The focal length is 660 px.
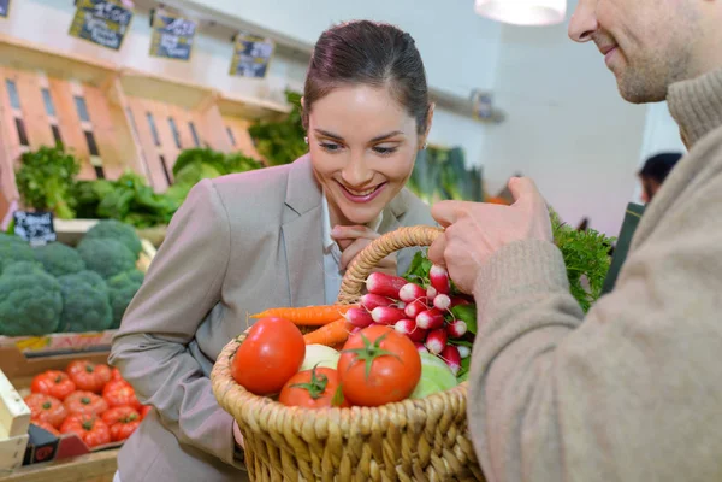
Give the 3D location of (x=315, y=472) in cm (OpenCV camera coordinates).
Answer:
(-7, 34, 97)

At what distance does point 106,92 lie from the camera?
12.1 feet

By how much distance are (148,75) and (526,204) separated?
3.14 m

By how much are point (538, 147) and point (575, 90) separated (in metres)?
0.63

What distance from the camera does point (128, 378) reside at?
1580 millimetres

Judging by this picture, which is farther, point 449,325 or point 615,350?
point 449,325

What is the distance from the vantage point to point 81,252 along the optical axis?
3.09 m

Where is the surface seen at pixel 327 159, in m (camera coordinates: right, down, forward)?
(-0.08, -0.20, 1.61)

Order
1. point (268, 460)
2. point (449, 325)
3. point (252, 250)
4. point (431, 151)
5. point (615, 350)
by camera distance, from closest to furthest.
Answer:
1. point (615, 350)
2. point (268, 460)
3. point (449, 325)
4. point (252, 250)
5. point (431, 151)

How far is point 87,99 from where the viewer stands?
360cm

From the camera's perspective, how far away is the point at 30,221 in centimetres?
294

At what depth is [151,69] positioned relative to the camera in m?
4.04

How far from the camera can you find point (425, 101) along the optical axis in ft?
5.77

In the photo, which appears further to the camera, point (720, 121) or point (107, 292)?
point (107, 292)

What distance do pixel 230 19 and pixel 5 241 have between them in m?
1.98

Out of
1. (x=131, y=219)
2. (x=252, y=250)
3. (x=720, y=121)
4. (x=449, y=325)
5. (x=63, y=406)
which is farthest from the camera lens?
(x=131, y=219)

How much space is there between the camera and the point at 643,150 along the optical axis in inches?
213

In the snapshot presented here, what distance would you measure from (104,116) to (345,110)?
2.52 m

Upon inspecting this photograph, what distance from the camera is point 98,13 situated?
10.5ft

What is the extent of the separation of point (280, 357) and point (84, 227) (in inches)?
96.8

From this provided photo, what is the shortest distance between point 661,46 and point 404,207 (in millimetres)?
1149

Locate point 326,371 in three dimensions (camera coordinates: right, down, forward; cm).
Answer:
(-6, 22, 109)
